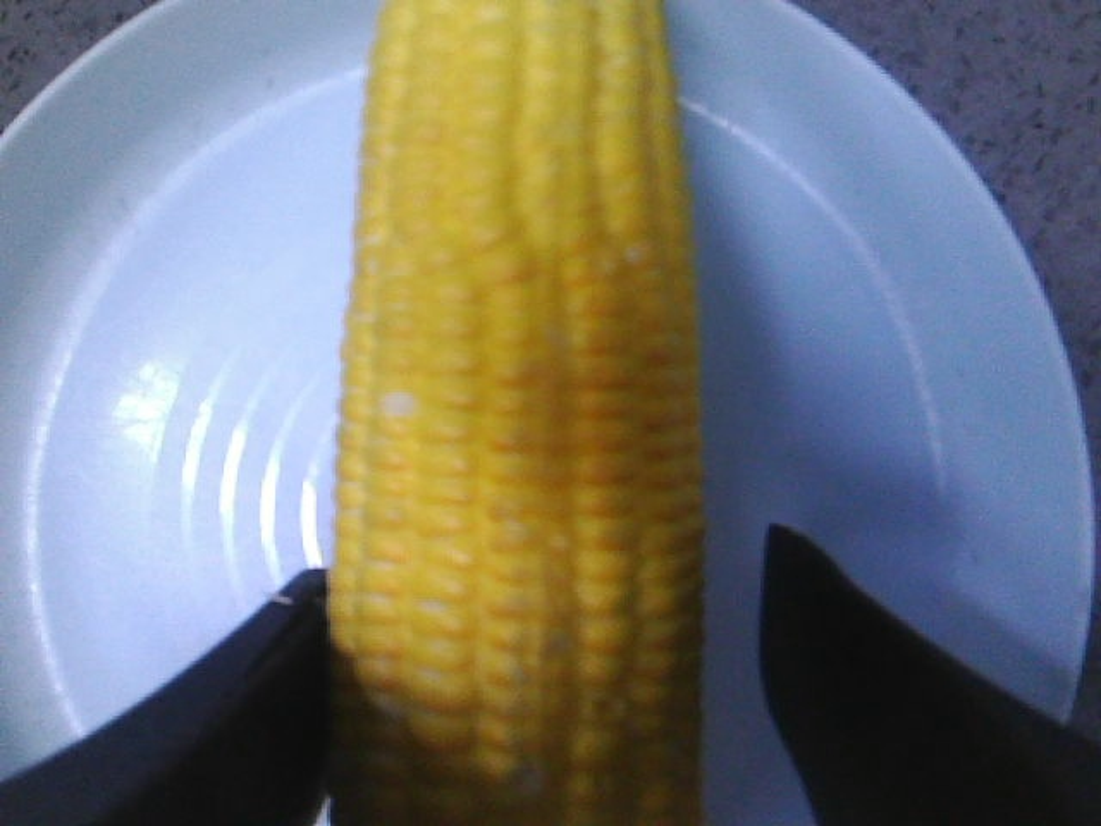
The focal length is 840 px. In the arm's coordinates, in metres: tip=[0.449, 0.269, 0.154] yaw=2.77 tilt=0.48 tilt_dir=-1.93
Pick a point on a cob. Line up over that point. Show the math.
Cob: at (516, 429)
Where the gripper would land: (566, 625)
Offset right in the image: about -0.004 m
Offset up in the image: about 0.025 m
Image right, in the arm's axes = (cos(yaw), sin(yaw)) = (cos(2.77), sin(2.77)) = (-0.932, 0.363)
Image up, in the arm's axes = (-sin(yaw), cos(yaw)) = (-0.363, -0.932)
Move = offset right * image right + offset up * image up = -0.004 * (-0.932, 0.363) + 0.025 * (-0.363, -0.932) = (-0.005, -0.025) m
New position = tip + move = (0.449, 0.269) + (-0.005, -0.025) = (0.444, 0.244) m
Length of the move = sqrt((-0.005)^2 + (-0.025)^2) = 0.025 m
Already lined up (within 0.02 m)? 0.025 >= 0.02, so no
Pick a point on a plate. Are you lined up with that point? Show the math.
Plate: at (153, 346)
Where the gripper would land: (566, 625)
Offset right in the image: about -0.068 m
Offset up in the image: about 0.044 m
Image right, in the arm's axes = (cos(yaw), sin(yaw)) = (cos(2.77), sin(2.77)) = (-0.932, 0.363)
Image up, in the arm's axes = (-sin(yaw), cos(yaw)) = (-0.363, -0.932)
Move = offset right * image right + offset up * image up = -0.068 * (-0.932, 0.363) + 0.044 * (-0.363, -0.932) = (0.047, -0.066) m
New position = tip + move = (0.449, 0.269) + (0.047, -0.066) = (0.496, 0.203) m
Length of the move = sqrt(0.047^2 + (-0.066)^2) = 0.081 m
Lined up (within 0.02 m)? 0.081 >= 0.02, so no
